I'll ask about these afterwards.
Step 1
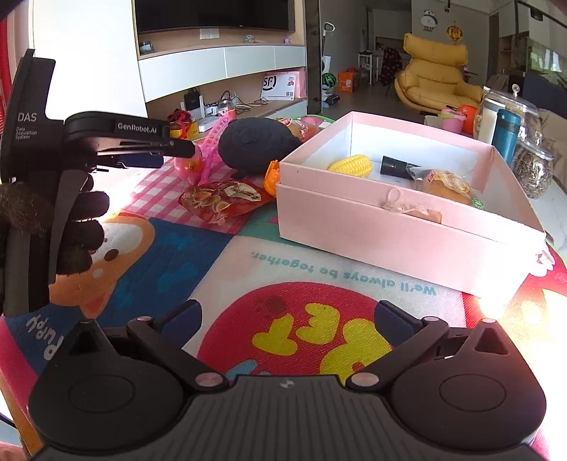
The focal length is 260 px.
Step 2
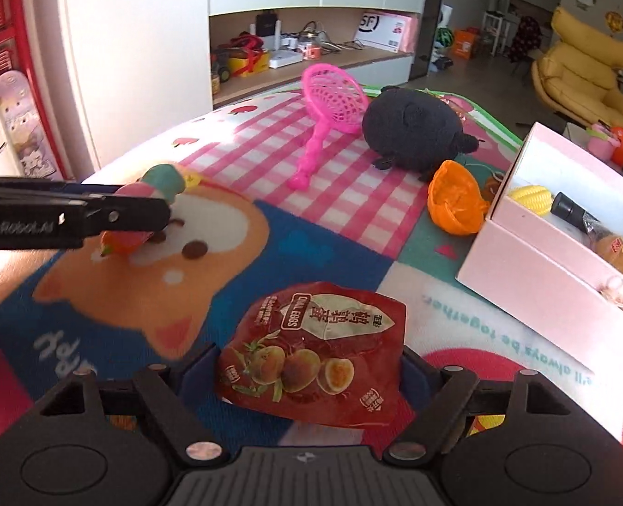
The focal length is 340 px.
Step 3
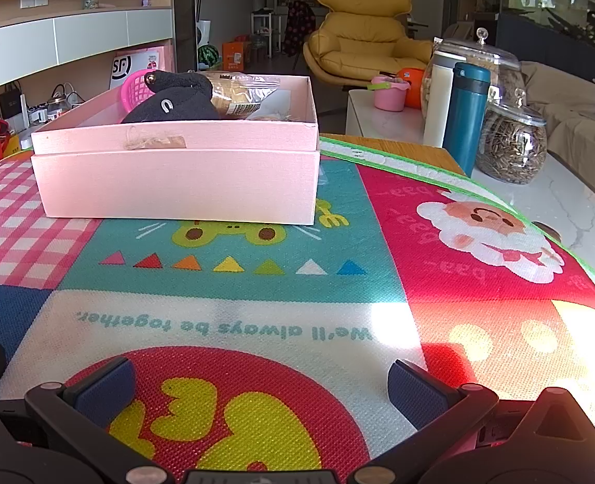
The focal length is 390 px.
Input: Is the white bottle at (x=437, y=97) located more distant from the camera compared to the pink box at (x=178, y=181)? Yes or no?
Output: yes
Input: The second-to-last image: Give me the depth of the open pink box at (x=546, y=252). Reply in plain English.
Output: The z-distance from the camera to the open pink box at (x=546, y=252) is 15.2 cm.
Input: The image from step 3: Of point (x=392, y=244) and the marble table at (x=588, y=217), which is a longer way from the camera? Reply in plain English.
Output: Of point (x=392, y=244) and the marble table at (x=588, y=217), the one farther from the camera is the marble table at (x=588, y=217).
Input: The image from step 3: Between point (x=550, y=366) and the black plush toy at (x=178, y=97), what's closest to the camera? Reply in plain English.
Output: Of the two, point (x=550, y=366) and the black plush toy at (x=178, y=97), the one nearest the camera is point (x=550, y=366).
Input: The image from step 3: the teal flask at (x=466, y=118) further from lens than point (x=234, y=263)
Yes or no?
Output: yes
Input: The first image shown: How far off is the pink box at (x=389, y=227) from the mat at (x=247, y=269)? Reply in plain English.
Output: From the mat at (x=247, y=269) to the pink box at (x=389, y=227) it is 10.7 cm.
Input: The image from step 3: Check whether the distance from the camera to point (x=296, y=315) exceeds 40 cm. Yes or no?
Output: no
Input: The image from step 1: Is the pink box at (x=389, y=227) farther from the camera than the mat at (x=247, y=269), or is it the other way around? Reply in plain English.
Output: Of the pink box at (x=389, y=227) and the mat at (x=247, y=269), the more remote from the camera is the mat.
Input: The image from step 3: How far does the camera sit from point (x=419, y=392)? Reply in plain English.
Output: The camera is separated from point (x=419, y=392) by 10.9 cm.
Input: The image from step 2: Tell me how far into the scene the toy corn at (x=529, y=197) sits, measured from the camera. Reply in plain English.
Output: The depth of the toy corn at (x=529, y=197) is 23.4 cm.
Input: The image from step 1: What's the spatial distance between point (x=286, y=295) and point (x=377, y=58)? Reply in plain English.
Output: The distance of point (x=286, y=295) from point (x=377, y=58) is about 579.6 cm.
